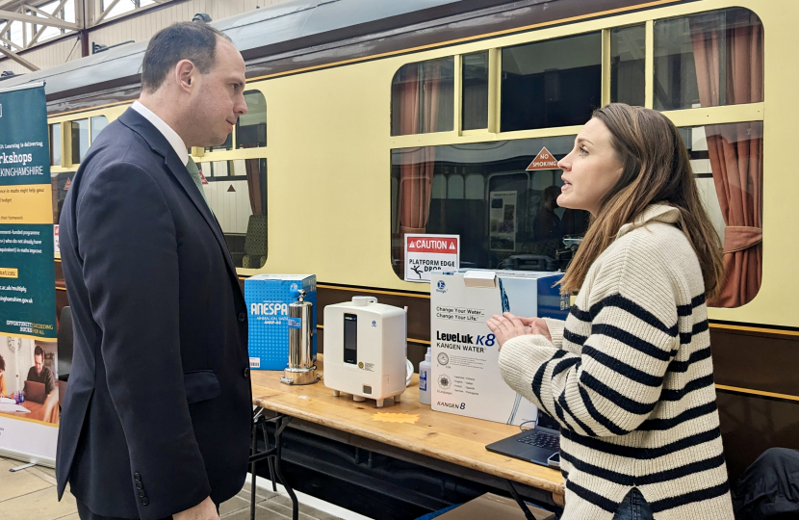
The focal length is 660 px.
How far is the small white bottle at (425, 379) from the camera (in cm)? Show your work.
Edge pixels: (427, 348), (427, 404)
True span ≈ 22.4 cm
Span in pixels = 404 - 348 = 56 px
Depth = focal length * true span / span in pixels = 660 * 22.4 / 56 = 264.0 cm
